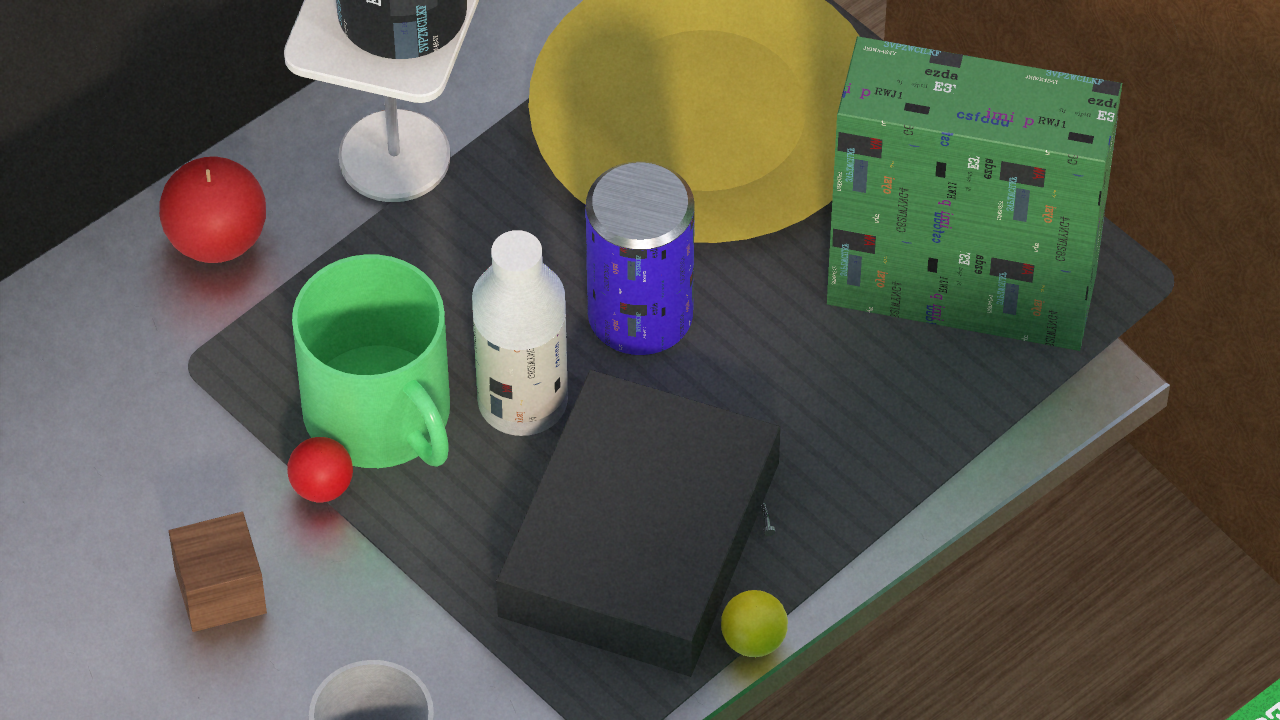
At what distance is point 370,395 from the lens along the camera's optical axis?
2.81 meters

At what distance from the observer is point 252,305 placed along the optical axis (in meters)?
2.95

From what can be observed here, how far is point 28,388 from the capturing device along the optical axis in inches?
114.64

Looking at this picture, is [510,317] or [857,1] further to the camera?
[857,1]

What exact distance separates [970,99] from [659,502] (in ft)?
1.00

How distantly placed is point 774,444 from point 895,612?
708 millimetres

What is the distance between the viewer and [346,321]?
2.89m

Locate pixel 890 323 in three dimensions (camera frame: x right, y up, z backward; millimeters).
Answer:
(157, 23, -2936)

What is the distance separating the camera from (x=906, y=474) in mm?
2872

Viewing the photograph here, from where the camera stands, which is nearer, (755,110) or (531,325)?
(531,325)

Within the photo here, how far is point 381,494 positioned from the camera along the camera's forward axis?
2865 millimetres

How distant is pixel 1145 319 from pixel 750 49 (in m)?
0.55

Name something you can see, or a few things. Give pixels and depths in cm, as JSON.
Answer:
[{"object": "cube", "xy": [217, 571], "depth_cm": 278.3}, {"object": "plate", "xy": [699, 103], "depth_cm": 302.8}]

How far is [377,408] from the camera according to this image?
9.257 ft

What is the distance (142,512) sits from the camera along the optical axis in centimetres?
286.1

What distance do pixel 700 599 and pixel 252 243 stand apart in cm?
39.3

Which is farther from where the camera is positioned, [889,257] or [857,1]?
[857,1]

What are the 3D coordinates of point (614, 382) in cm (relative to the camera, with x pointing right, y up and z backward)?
(-1.6, -1.4, -285.9)
